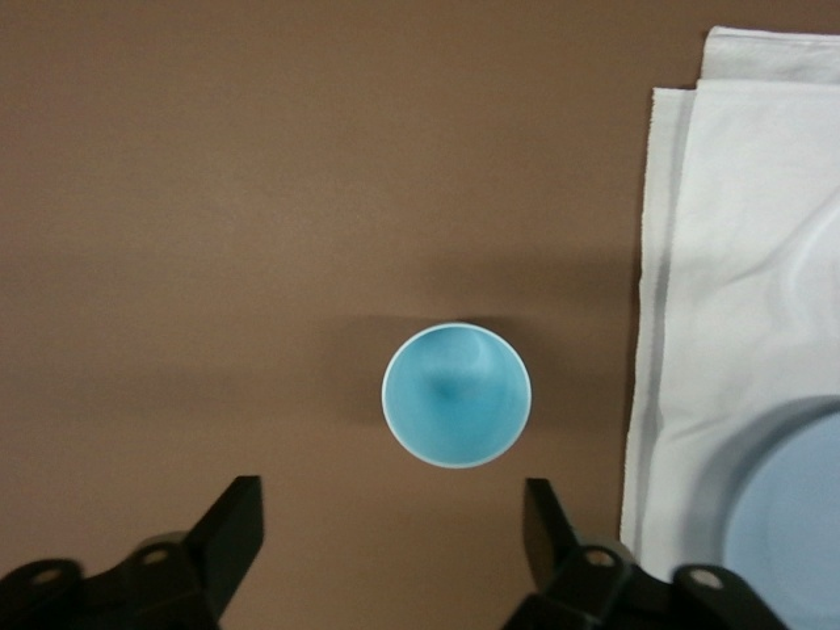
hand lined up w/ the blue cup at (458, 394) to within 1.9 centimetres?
No

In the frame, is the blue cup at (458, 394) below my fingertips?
No

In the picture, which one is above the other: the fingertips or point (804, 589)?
The fingertips

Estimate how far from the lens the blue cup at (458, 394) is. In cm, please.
33.4 centimetres

